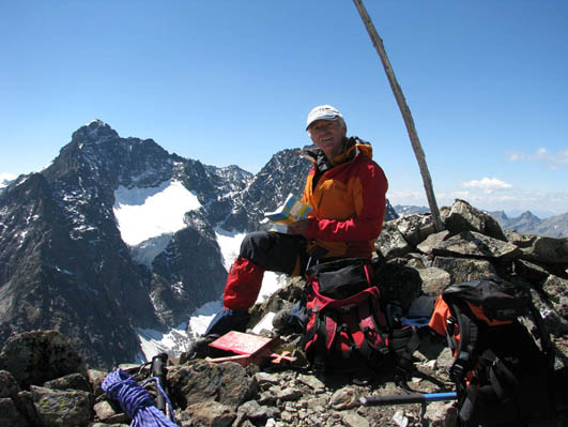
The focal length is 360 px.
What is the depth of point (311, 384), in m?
4.188
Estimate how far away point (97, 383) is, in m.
4.191
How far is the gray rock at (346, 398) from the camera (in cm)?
372.9
